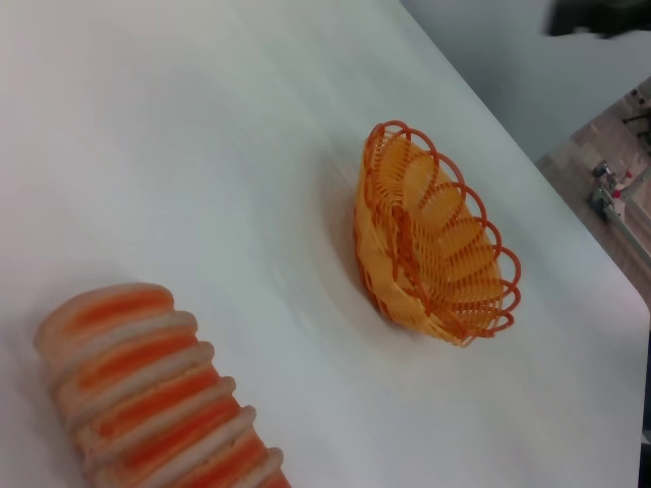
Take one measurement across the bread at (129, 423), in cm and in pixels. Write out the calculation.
True span: about 6.1 cm
Opposite edges: (81, 454), (215, 370)
Span in pixels = sqrt((215 - 81)^2 + (454 - 370)^2) = 158 px
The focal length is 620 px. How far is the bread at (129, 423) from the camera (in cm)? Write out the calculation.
Distance from the camera = focal length * true span / span in pixels = 620 * 6.1 / 158 = 23.9 cm
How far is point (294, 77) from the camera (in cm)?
51.2
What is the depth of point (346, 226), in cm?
44.4
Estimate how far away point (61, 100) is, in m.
0.339
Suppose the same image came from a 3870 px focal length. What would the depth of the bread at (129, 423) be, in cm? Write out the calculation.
Distance from the camera = focal length * true span / span in pixels = 3870 * 6.1 / 158 = 149.4 cm
